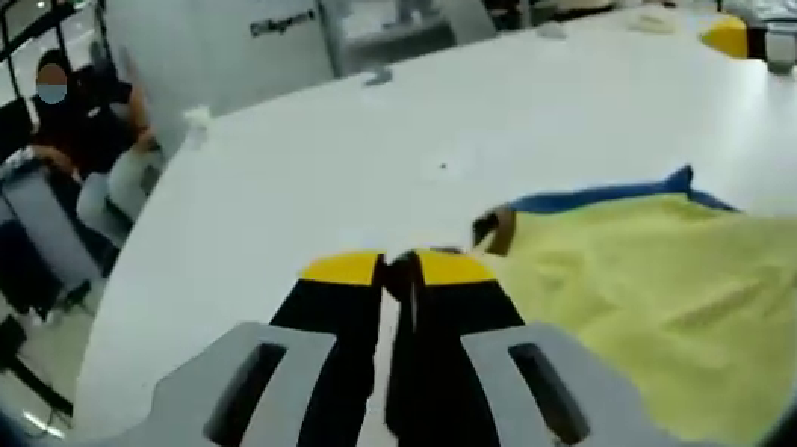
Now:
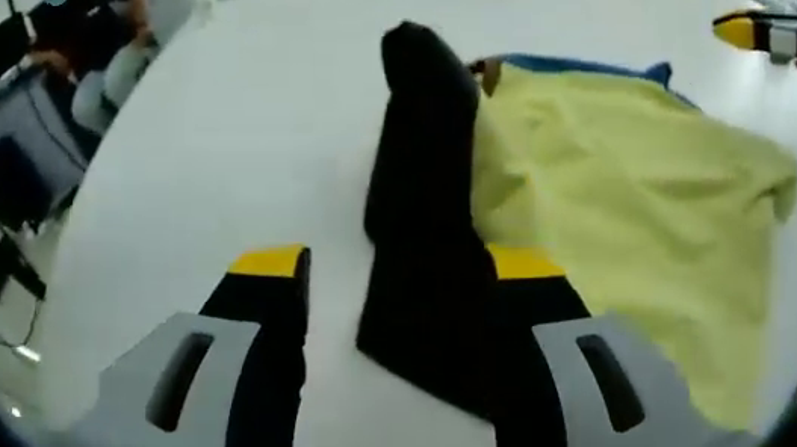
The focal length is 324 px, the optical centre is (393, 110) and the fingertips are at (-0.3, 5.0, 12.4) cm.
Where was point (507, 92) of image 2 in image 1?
[523, 247]
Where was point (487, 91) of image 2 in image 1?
[502, 251]
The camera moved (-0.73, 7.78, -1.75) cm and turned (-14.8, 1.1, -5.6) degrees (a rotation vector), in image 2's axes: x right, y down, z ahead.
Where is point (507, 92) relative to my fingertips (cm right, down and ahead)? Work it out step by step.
Same point in image 1: (523, 247)
Lens distortion: too large to triangulate
Depth ≈ 28.6 cm
Right of the camera ≈ 10.5 cm
Down from the camera ≈ -1.6 cm
Offset = (right, down, depth) - fingertips = (10.5, -1.6, 28.6) - (-0.3, 5.0, 12.4) = (10.8, -6.6, 16.2) cm
Between the fingers? no
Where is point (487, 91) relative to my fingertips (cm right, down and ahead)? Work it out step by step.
Same point in image 1: (502, 251)
Lens distortion: too large to triangulate
Depth ≈ 28.9 cm
Right of the camera ≈ 8.7 cm
Down from the camera ≈ -1.7 cm
Offset = (right, down, depth) - fingertips = (8.7, -1.7, 28.9) - (-0.3, 5.0, 12.4) = (9.0, -6.7, 16.5) cm
Between the fingers? no
